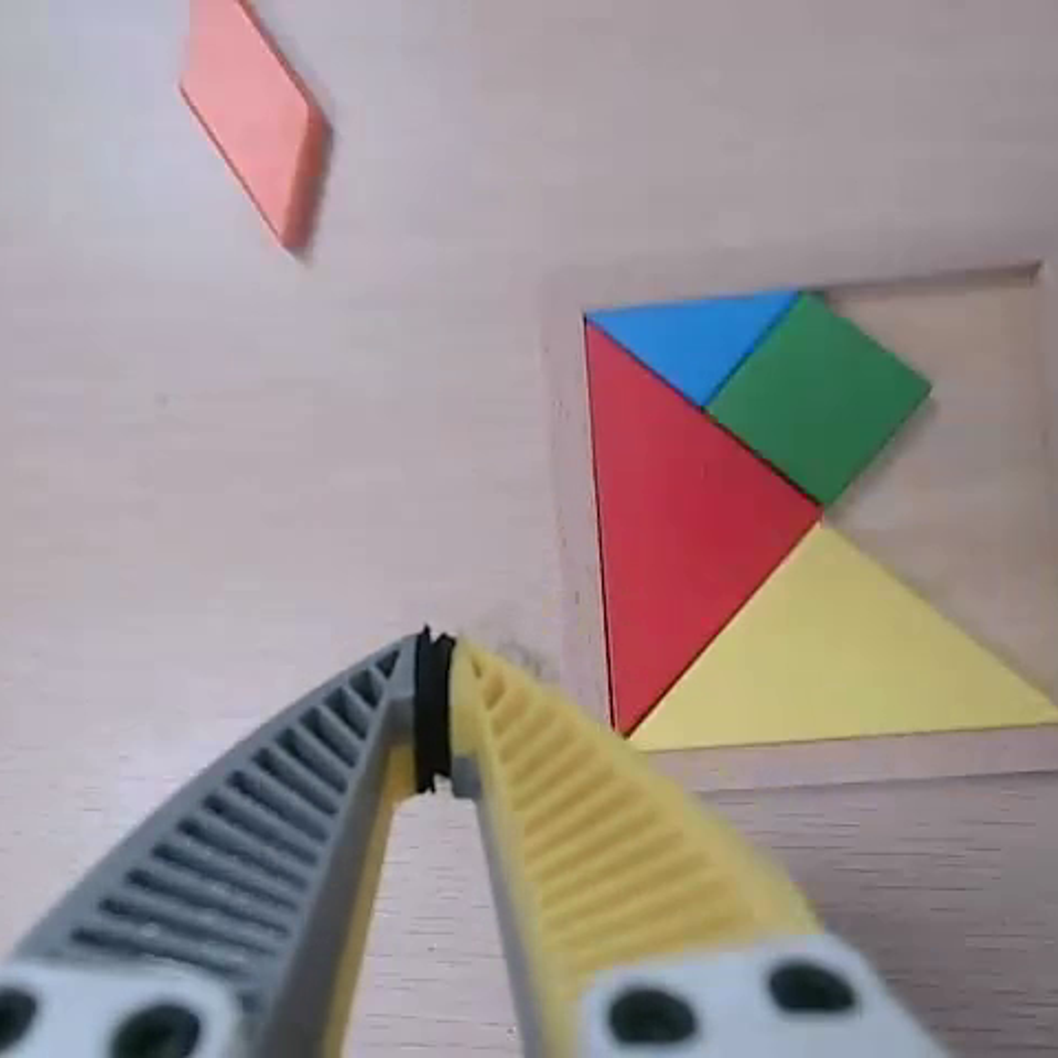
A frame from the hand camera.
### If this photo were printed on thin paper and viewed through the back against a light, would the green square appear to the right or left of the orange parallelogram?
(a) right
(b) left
(b) left

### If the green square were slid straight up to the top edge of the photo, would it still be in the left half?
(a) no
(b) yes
(a) no

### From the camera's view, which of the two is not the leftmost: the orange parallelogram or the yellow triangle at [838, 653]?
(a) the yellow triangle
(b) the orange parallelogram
(a) the yellow triangle

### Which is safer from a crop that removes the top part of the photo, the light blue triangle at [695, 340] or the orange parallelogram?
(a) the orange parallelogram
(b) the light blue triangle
(b) the light blue triangle

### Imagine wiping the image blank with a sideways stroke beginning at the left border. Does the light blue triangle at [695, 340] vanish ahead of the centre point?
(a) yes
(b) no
(b) no

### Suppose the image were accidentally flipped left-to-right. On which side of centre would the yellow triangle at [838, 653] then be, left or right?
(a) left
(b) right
(a) left

